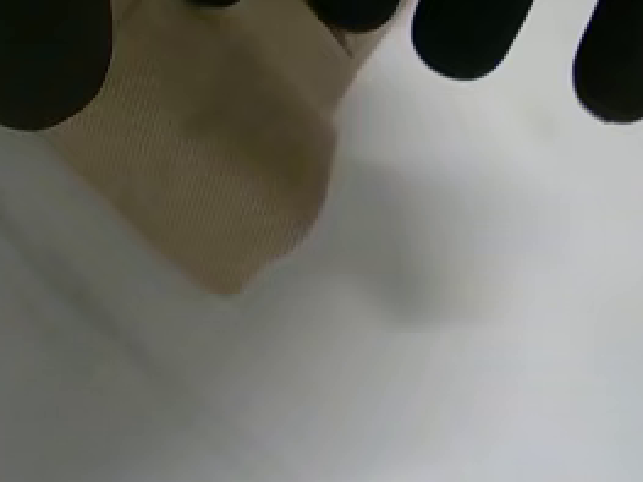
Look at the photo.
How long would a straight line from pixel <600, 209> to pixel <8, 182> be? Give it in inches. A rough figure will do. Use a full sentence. The direct distance between pixel <600, 209> and pixel <8, 182> works out to 6 in.
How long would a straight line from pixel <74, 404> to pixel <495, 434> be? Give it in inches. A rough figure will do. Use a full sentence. The direct distance between pixel <74, 404> and pixel <495, 434> works out to 3 in.
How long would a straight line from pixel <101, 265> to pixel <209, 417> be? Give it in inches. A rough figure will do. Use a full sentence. The direct distance between pixel <101, 265> and pixel <209, 417> works out to 1 in.
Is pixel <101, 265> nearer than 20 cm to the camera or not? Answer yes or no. yes
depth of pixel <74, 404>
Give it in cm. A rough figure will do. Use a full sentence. The distance from the camera to pixel <74, 404> is 12 cm.
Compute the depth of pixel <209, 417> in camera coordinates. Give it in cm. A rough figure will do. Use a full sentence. Relative to the camera, pixel <209, 417> sits at a depth of 13 cm.
